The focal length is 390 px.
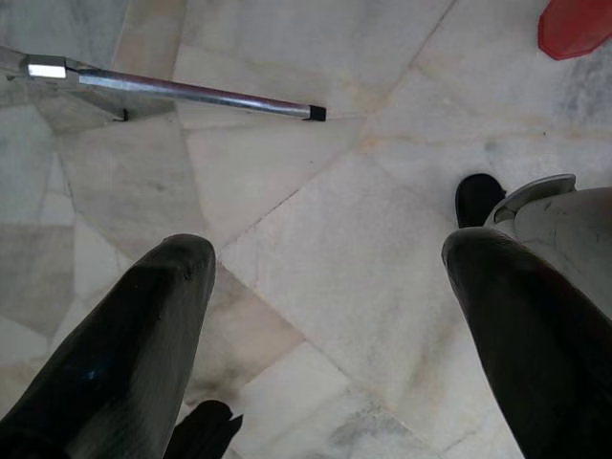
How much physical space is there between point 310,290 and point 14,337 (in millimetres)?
778

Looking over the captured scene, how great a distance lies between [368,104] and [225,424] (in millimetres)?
609

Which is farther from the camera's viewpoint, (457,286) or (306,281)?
(306,281)

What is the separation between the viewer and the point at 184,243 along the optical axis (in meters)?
0.091

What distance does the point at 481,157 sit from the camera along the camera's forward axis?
59.1cm

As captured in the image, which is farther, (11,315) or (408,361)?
(11,315)

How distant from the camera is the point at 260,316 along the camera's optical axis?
2.345 feet

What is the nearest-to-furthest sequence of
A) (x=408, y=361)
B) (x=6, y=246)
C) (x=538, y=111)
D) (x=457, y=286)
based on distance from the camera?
1. (x=457, y=286)
2. (x=538, y=111)
3. (x=408, y=361)
4. (x=6, y=246)

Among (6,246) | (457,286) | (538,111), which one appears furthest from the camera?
(6,246)

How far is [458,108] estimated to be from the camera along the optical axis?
583 millimetres

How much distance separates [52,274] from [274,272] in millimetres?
546

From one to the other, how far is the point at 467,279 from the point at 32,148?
3.247 ft

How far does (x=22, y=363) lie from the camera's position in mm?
945

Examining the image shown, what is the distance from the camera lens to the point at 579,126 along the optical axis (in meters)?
0.555

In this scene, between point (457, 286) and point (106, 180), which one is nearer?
point (457, 286)

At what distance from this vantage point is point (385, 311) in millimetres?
650

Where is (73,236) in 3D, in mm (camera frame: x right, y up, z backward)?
(-509, -18, -830)

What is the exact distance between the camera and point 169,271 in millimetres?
76

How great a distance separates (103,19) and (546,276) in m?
0.887

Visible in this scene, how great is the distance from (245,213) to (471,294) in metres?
0.625

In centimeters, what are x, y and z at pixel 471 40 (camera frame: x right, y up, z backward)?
(23.8, 27.6, -56.9)

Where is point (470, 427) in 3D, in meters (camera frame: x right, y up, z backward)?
(0.265, -0.329, -0.637)

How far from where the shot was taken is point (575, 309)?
64 millimetres
